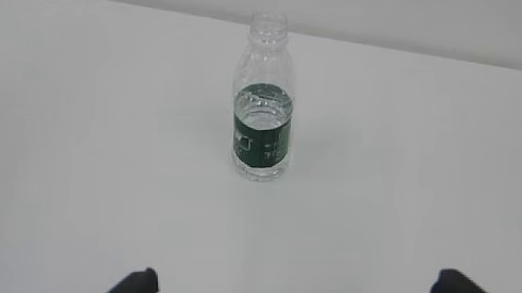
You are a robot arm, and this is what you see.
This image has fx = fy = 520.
<question>What would you say the width of the bottle is (metres)? Digits only.</question>
<answer>0.053</answer>
